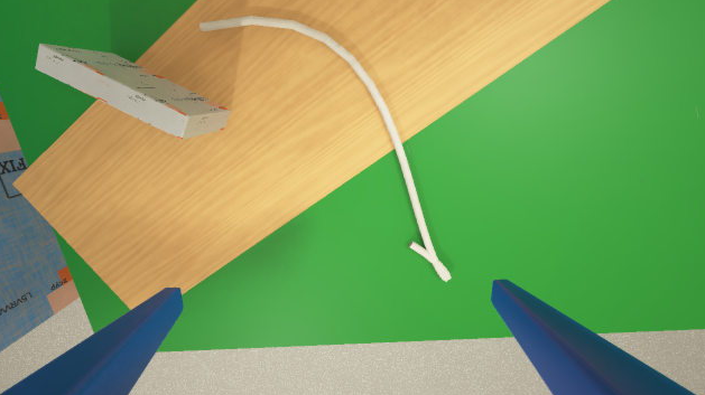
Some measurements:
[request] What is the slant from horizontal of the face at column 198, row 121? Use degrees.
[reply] 90
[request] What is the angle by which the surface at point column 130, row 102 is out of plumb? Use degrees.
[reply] 90
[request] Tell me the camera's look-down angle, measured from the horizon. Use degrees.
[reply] 70
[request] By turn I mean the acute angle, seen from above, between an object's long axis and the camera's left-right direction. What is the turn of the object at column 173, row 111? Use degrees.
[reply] 26
